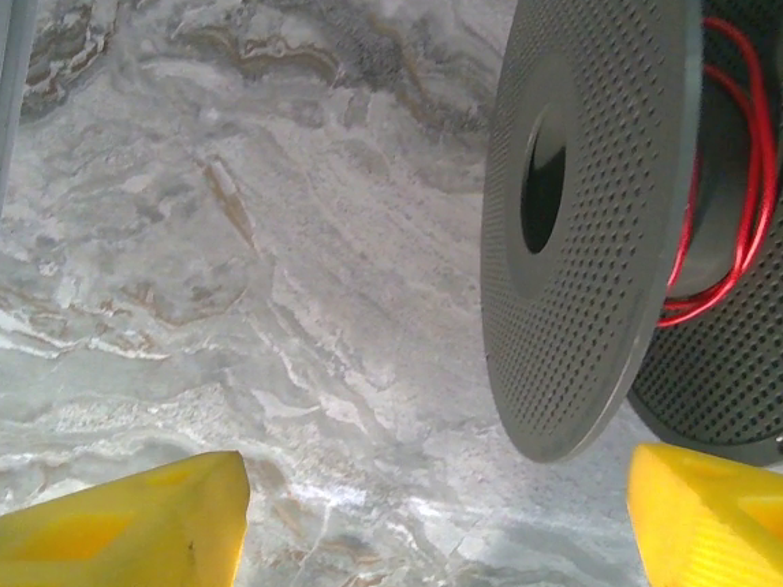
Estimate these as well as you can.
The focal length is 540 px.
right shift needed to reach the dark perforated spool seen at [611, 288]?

Yes.

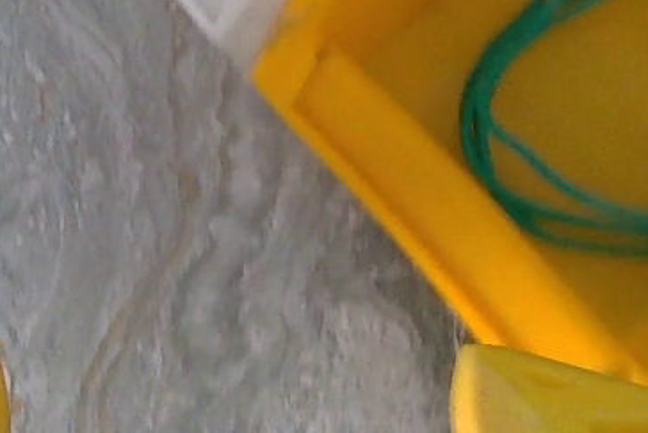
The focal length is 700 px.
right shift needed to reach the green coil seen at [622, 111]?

Yes.

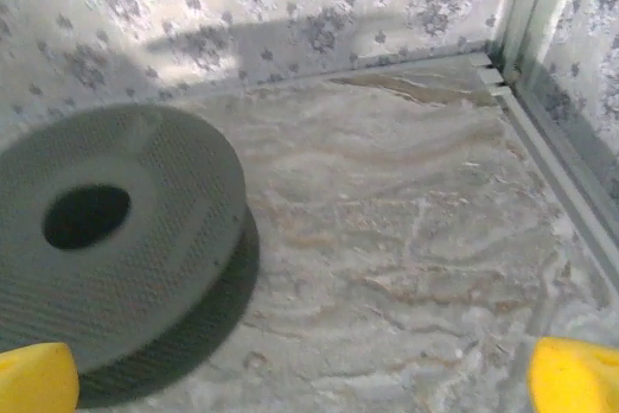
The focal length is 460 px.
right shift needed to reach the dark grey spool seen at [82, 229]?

No.

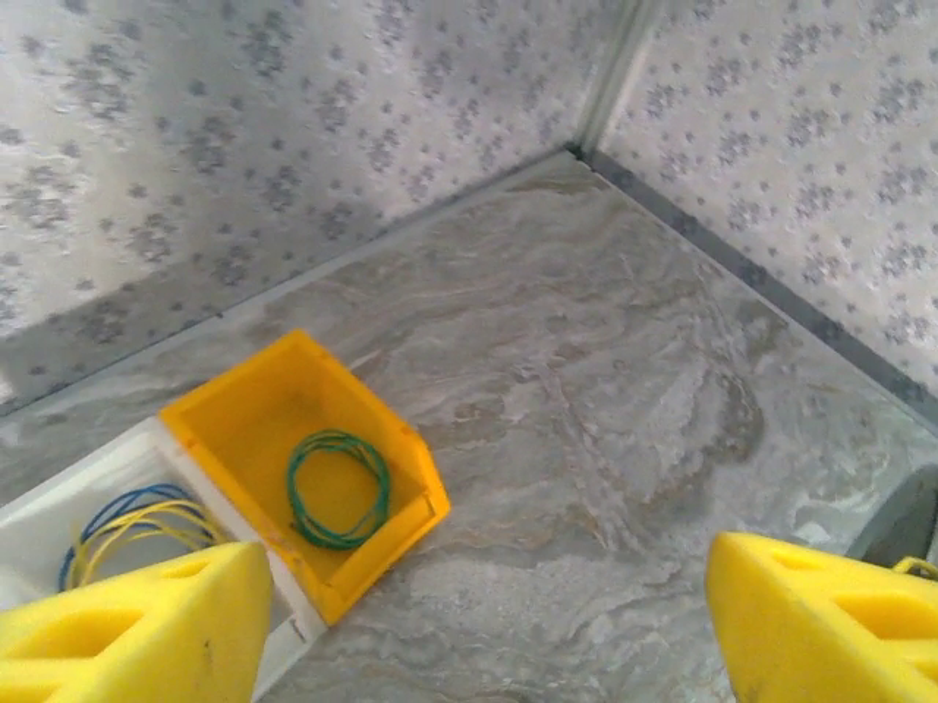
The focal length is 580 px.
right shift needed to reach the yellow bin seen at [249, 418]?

No.

